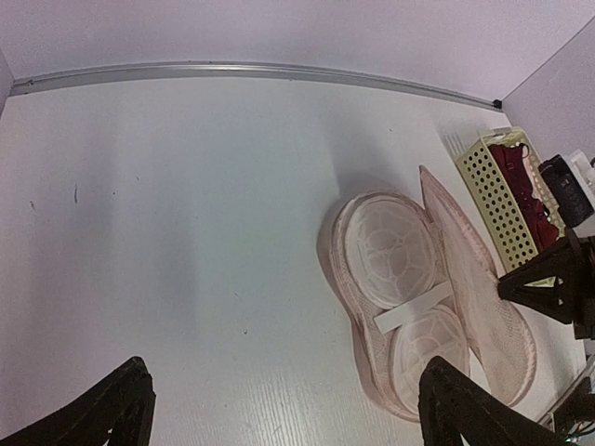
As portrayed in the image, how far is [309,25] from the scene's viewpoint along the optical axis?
0.45 m

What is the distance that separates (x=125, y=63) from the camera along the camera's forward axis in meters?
0.42

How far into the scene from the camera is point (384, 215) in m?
0.39

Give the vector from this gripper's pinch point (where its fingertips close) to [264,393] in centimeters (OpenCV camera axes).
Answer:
(-2.6, 13.6, 21.3)

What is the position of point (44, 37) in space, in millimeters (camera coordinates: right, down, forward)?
(-363, -267, 318)

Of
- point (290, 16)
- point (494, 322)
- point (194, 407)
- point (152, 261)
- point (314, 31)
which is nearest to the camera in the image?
point (494, 322)

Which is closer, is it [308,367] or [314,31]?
[308,367]

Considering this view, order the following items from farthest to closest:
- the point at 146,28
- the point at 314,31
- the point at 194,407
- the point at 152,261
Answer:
the point at 314,31 → the point at 146,28 → the point at 152,261 → the point at 194,407

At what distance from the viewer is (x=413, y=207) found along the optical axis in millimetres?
420

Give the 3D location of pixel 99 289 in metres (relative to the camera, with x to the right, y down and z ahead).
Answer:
(-0.205, 0.077, 0.297)

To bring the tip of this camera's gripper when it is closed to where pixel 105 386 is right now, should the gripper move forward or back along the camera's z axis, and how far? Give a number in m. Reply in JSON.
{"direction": "back", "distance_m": 0.024}

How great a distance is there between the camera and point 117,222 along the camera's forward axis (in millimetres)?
329

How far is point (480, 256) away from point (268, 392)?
256mm

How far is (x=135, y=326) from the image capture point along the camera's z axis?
11.61 inches

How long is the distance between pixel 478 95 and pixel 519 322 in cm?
69.5

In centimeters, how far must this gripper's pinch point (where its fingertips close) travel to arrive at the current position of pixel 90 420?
6.0

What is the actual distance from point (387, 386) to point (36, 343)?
0.40m

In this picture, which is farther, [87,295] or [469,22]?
[469,22]

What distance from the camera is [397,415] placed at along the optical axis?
33.3cm

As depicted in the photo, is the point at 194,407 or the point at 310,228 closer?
the point at 194,407

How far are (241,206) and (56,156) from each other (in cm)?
25.9

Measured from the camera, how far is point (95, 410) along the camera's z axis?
0.06 m

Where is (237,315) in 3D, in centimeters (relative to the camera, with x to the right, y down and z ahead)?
(-5.7, 10.5, 33.2)

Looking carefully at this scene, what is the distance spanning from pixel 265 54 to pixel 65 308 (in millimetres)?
474

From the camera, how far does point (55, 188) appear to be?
0.32m

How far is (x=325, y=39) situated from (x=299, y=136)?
0.19m

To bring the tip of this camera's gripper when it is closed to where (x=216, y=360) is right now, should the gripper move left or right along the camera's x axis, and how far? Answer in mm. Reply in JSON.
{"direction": "left", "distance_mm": 76}
